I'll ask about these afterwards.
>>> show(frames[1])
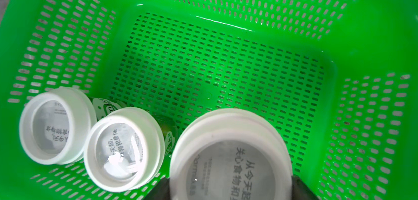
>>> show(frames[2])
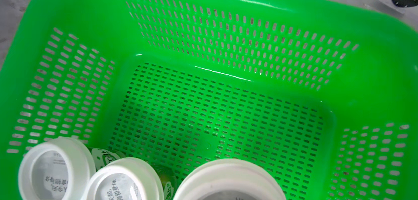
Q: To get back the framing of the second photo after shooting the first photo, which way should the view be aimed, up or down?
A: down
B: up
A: B
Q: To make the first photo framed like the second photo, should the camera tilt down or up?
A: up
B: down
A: A
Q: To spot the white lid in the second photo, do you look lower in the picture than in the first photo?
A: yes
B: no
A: A
